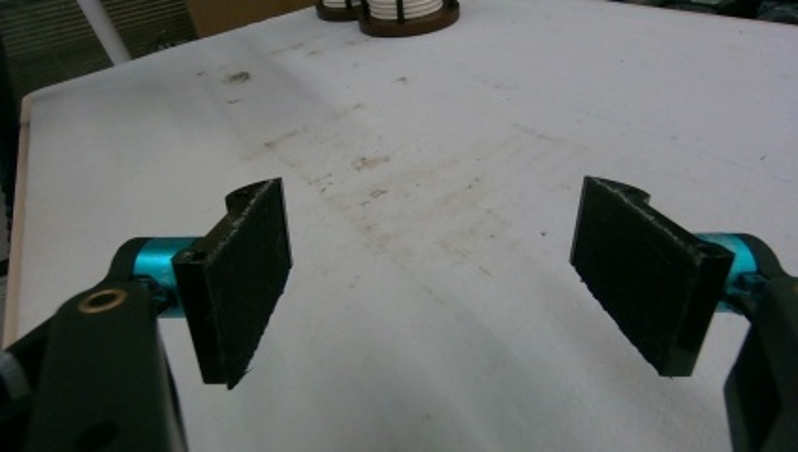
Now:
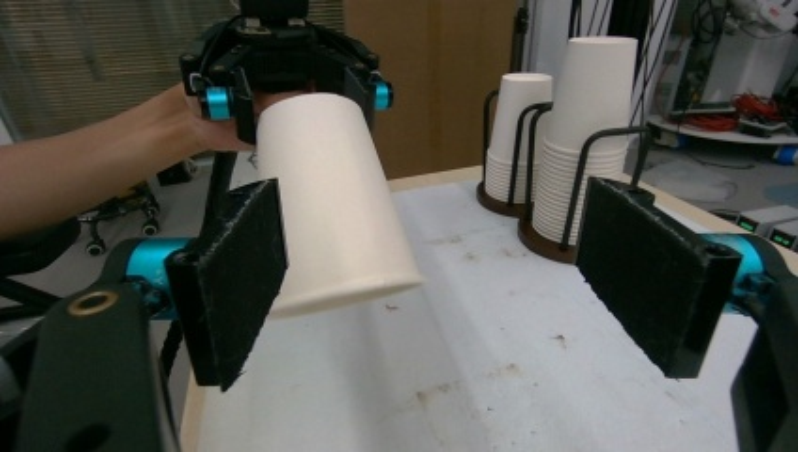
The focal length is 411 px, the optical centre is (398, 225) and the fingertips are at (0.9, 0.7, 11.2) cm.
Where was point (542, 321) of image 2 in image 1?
[386, 72]
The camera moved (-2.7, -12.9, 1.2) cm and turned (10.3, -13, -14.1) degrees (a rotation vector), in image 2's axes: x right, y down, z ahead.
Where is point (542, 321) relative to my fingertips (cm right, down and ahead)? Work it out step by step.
Same point in image 1: (386, 72)
Lens distortion: small
Corrected for the turn = (386, 72) rotated by (-10.3, 13, 14.1) degrees = (506, 161)
Parallax in y = 161 - 321 = -160 px
Pixels from centre = 161 - 225 = -64 px
Depth = (focal length * move down - pixels from centre * move ahead) / parallax = (411 * (-12.9) - (-64) * 1.2) / (-160) = (-5301.9 - (-76.8)) / (-160) = -5225.1 / (-160) = 32.7 cm
Right of the camera = (x - centre x) * depth / focal length = (542 - 398) * 32.7 / 411 = 11.5 cm
Down from the camera = (y - centre y) * depth / focal length = (321 - 225) * 32.7 / 411 = 7.6 cm
Offset = (right, down, depth) - fingertips = (11.5, 7.6, 32.7) - (0.9, 0.7, 11.2) = (10.6, 6.9, 21.5) cm
Would the fingertips close on that exact spot? no
